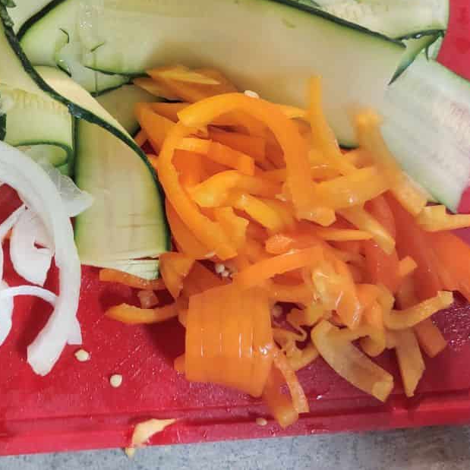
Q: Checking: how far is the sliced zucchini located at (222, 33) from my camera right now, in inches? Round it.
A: Close to 15 in.
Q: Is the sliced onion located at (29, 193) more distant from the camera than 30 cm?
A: yes
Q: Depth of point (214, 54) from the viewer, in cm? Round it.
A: The depth is 40 cm.
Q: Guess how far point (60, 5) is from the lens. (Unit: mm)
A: 383 mm or so.
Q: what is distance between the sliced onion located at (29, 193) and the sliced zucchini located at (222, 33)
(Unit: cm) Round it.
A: Roughly 9 cm in a straight line.
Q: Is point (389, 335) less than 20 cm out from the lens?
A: no
